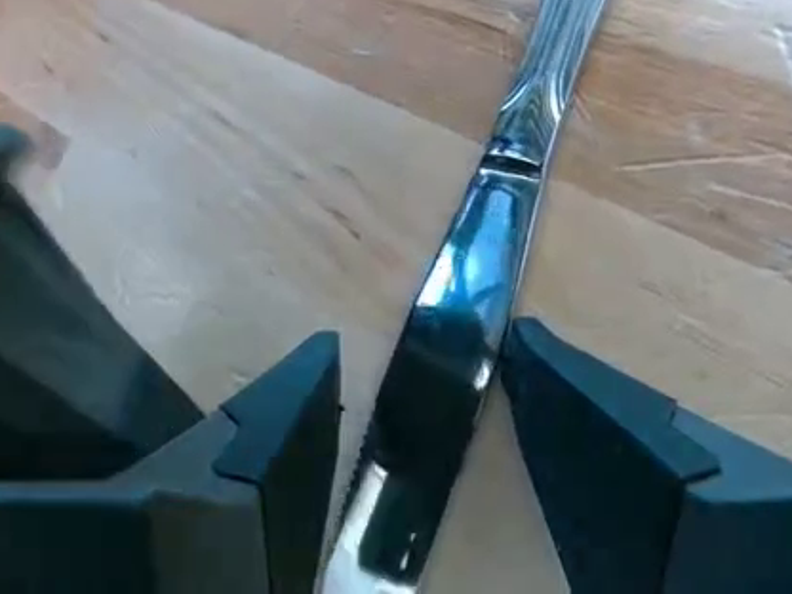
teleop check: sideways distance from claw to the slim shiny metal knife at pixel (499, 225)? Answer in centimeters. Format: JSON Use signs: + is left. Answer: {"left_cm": -1.1}
